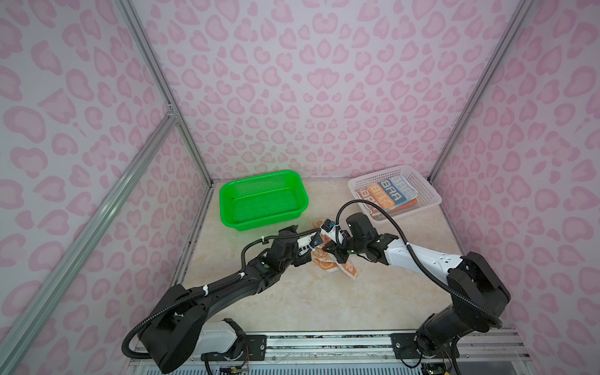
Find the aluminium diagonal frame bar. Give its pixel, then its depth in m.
(172, 121), 0.896 m
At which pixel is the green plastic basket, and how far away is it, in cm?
(246, 203), 113.6 cm
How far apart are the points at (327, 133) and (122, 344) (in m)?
0.956
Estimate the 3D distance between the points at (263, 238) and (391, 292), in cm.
53.2
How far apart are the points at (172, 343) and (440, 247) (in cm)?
97.6
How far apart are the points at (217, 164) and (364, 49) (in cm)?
83.1
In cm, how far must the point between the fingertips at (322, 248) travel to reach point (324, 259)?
8.9
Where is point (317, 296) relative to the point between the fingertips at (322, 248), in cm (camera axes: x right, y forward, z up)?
-1.7, -0.1, -17.6
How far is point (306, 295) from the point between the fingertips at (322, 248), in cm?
18.1
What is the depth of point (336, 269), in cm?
89.7
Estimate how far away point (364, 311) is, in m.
0.820
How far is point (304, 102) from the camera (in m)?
0.958
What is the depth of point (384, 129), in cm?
105.0
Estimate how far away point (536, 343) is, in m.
0.709
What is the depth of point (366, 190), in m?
1.099
